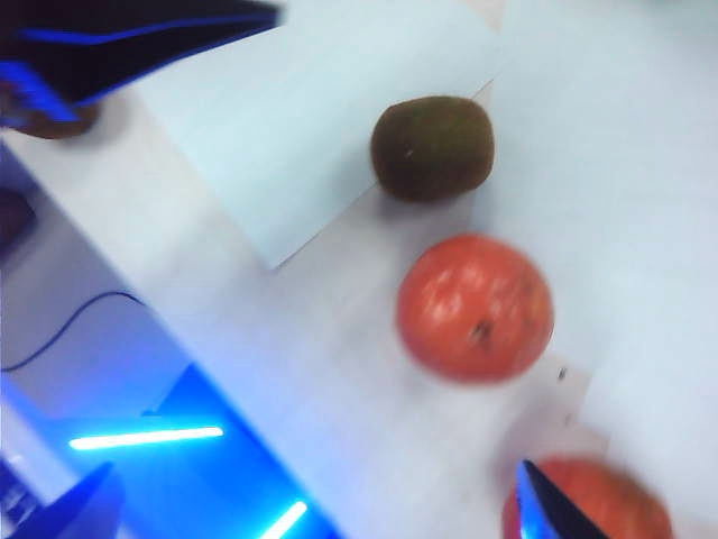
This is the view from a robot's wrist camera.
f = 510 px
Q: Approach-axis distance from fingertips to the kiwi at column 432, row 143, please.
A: 21.3 centimeters.
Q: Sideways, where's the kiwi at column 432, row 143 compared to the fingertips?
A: Right by 4.1 centimeters.
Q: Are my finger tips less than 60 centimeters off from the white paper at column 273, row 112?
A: Yes.
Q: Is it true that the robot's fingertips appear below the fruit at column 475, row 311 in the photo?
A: Yes.
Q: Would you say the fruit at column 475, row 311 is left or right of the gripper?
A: Right.
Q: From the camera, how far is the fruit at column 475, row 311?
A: 23.3 centimeters.
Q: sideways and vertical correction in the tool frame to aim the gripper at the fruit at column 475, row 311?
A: Right by 5.6 centimeters, down by 5.7 centimeters.
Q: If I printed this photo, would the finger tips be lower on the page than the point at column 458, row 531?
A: No.
